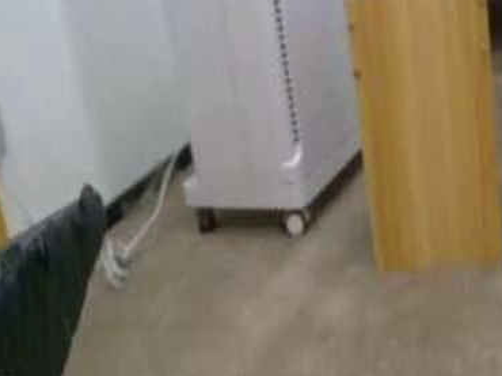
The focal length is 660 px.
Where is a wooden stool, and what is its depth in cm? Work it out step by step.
Location: (418, 11)
Opposite edges: (359, 108), (493, 96)
Apparent span = √((493 − 359)² + (108 − 96)²) = 135 px
Real span ≈ 22.1 cm
Depth = focal length × real span / apparent span = 660 × 22.1 / 135 = 108.0 cm
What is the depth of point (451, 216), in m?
1.13
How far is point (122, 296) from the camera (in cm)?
134.0
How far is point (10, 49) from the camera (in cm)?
140.0
